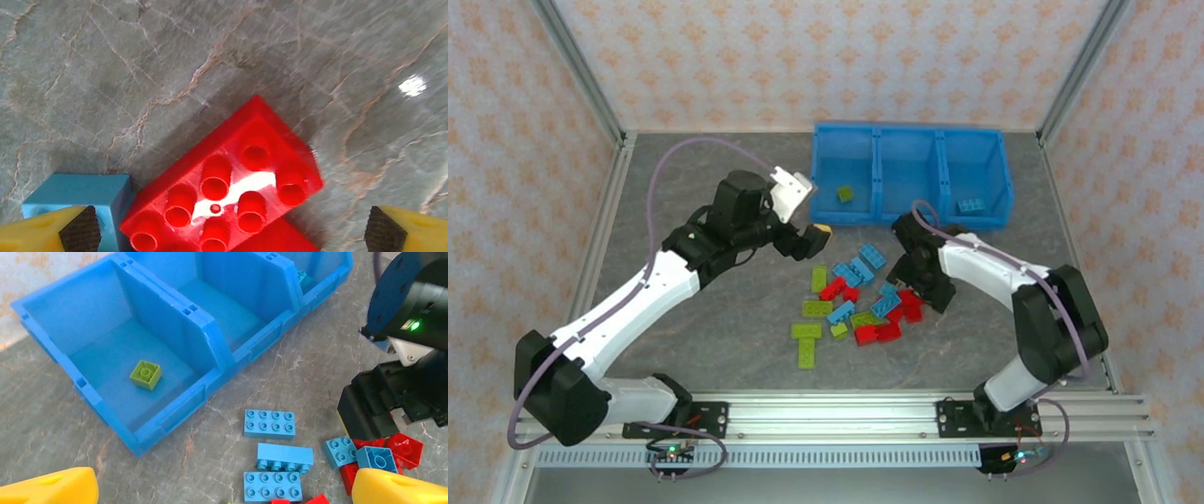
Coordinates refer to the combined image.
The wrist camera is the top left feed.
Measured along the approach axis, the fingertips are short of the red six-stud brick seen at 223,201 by 1.0 centimetres.
